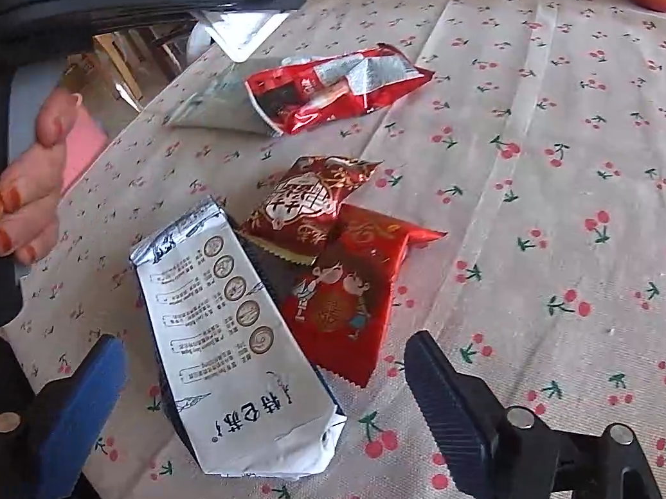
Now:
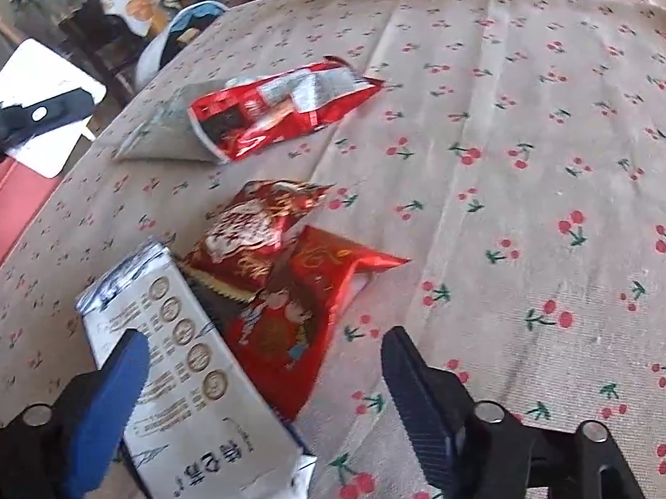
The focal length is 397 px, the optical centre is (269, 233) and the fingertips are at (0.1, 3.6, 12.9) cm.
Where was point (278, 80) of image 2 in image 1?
[332, 62]
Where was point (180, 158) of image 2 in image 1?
[234, 129]
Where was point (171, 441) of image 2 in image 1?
[213, 390]
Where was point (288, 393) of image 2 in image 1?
[340, 355]
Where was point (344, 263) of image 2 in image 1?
[397, 237]
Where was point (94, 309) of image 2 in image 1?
[148, 261]
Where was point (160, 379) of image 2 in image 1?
[208, 331]
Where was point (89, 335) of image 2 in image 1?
[142, 285]
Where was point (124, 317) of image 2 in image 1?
[177, 270]
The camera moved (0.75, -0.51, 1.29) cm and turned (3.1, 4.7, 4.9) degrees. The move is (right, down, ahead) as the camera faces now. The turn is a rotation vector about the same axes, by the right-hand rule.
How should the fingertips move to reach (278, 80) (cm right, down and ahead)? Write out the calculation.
Match in image 1: (332, 62)
Lens distortion: too large to triangulate
Depth by eye ≈ 25.4 cm
Right of the camera ≈ 0.6 cm
Down from the camera ≈ -10.3 cm
From the fingertips = (right, down, depth) - fingertips = (0.6, -10.3, 25.4) - (0.1, 3.6, 12.9) = (0.5, -13.9, 12.5) cm
Would closing now pinch that exact spot? no
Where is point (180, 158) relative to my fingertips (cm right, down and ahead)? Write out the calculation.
Match in image 1: (234, 129)
Lens distortion: too large to triangulate
Depth by eye ≈ 27.5 cm
Right of the camera ≈ -6.3 cm
Down from the camera ≈ -5.4 cm
From the fingertips = (right, down, depth) - fingertips = (-6.3, -5.4, 27.5) - (0.1, 3.6, 12.9) = (-6.4, -9.0, 14.6) cm
Would closing now pinch that exact spot? no
